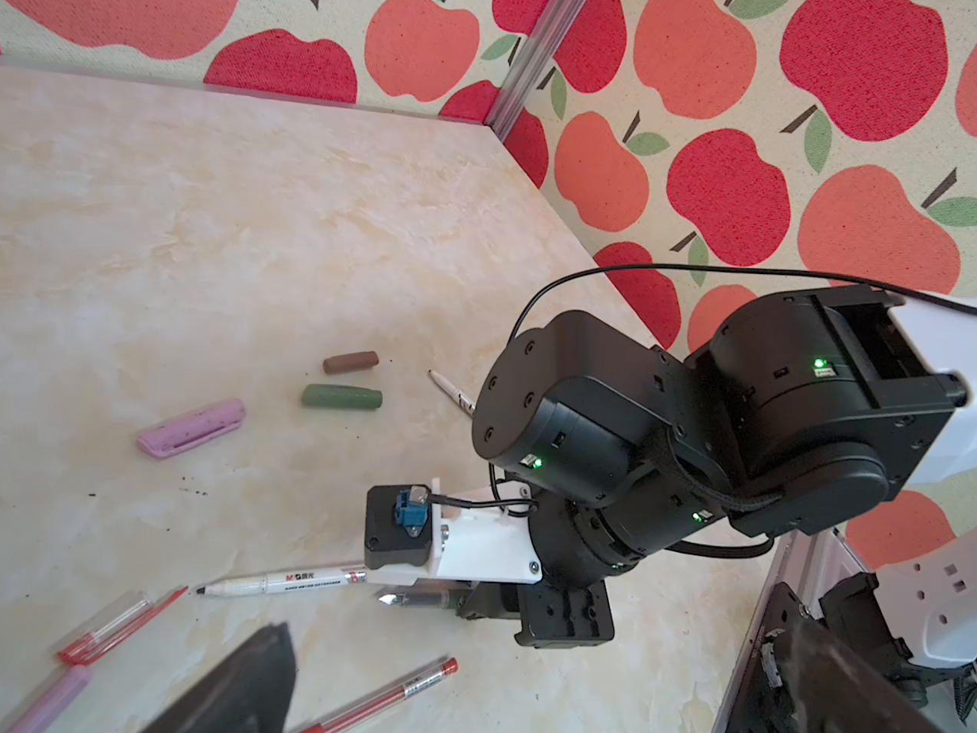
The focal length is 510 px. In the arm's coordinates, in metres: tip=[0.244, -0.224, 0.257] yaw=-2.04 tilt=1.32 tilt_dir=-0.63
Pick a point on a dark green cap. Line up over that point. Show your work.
Dark green cap: pixel (343, 397)
Where the gripper would land: below the image
Offset right in the image ~ -0.024 m
Offset up in the image ~ 0.226 m
Image right, in the arm's axes = (cos(yaw), sin(yaw)) = (cos(-2.04), sin(-2.04)) = (-0.452, -0.892)
Image up, in the arm's axes = (-sin(yaw), cos(yaw)) = (0.892, -0.452)
Move = offset right * image right + offset up * image up = -0.024 * (-0.452, -0.892) + 0.226 * (0.892, -0.452) = (0.212, -0.081) m
Goal = tip + move = (0.244, -0.224) + (0.212, -0.081) = (0.456, -0.305) m
Length of the move = sqrt(0.212**2 + (-0.081)**2) = 0.227 m
Already lined up (within 0.02 m)? 0.227 >= 0.02, so no
